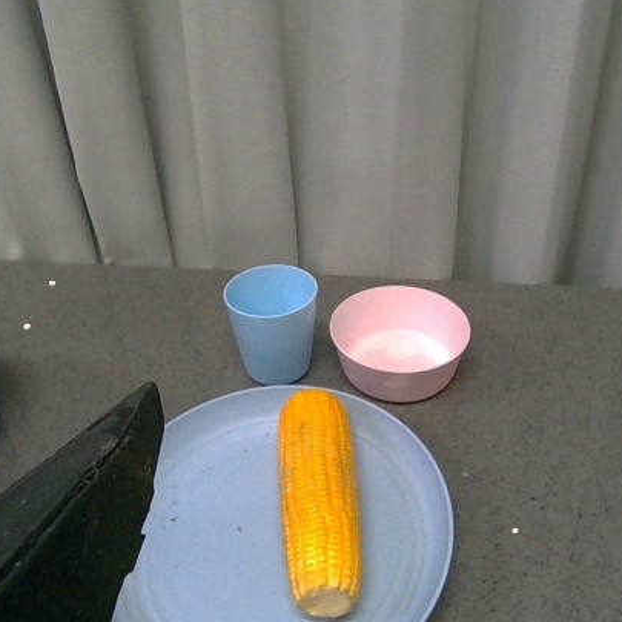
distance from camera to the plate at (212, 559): 38.6 cm
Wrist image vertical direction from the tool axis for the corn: down
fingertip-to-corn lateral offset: 3.0 cm to the left
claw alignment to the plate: 9.6 cm to the left, 28.8 cm down
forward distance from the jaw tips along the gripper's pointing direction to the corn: 19.4 cm
